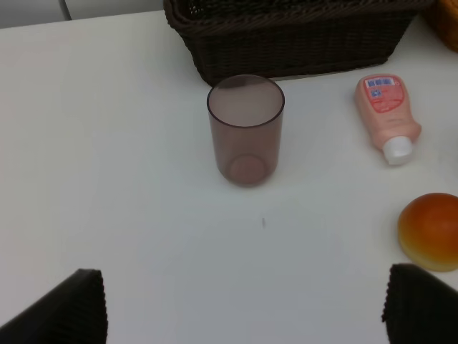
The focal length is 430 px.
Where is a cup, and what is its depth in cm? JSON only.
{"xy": [245, 129], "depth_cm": 35.7}
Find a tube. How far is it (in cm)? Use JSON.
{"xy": [386, 118], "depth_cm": 44.2}
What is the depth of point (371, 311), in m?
0.356
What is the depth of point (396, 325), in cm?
11.5
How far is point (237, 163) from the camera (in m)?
0.401
